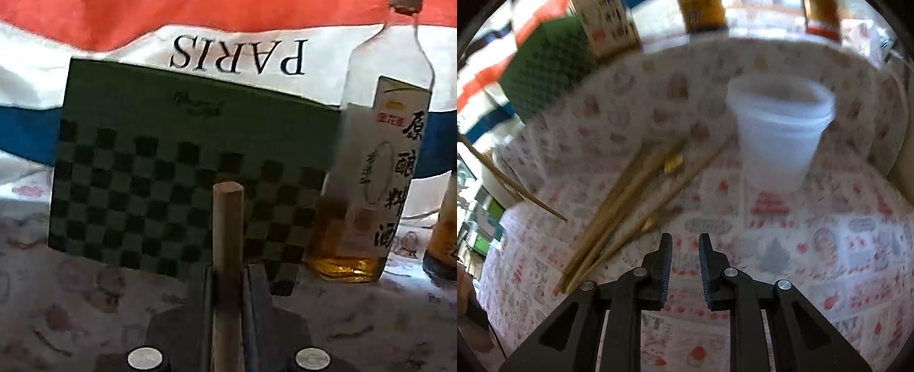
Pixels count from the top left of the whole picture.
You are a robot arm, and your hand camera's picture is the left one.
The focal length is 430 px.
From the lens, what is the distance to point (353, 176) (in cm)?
31.0

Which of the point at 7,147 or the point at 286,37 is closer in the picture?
the point at 7,147

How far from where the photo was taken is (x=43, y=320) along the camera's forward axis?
12.14 inches

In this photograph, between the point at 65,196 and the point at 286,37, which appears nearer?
the point at 65,196

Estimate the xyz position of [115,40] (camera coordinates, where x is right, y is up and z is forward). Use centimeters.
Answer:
(-9.4, 12.0, 33.3)

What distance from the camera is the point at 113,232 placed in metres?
0.28

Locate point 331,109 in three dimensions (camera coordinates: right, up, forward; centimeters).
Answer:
(6.5, 4.7, 25.9)

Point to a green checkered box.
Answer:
(182, 181)

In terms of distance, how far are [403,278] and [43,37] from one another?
14.88 inches

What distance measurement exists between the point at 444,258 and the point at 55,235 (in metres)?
0.34

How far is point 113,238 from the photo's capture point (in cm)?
27.9

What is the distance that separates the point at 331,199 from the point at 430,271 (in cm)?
14.8

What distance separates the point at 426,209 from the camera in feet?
1.28

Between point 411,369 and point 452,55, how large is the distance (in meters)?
0.29

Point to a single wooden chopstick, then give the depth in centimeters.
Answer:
[227,230], 11.4 centimeters

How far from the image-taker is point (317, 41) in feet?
1.14

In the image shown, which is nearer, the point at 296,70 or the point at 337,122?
the point at 337,122

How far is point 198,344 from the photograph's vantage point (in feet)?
0.28

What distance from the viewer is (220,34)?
37.2 cm
